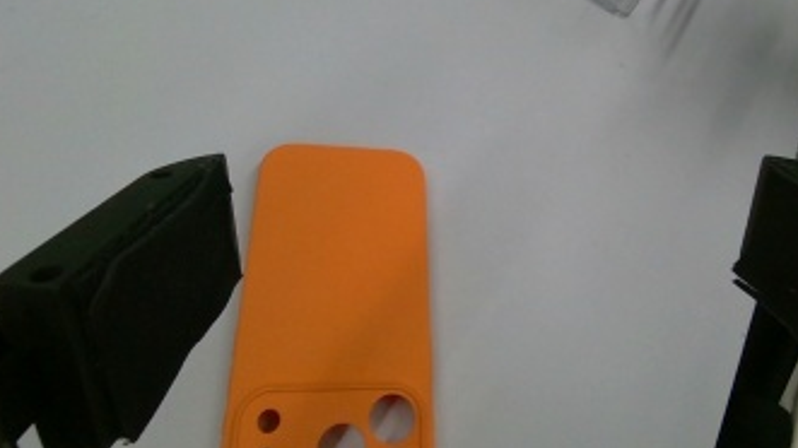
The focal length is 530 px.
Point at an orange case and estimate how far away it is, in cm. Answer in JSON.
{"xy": [333, 336], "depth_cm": 20.5}
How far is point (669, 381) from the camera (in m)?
0.237
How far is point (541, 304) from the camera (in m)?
0.242
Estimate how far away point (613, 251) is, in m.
0.265
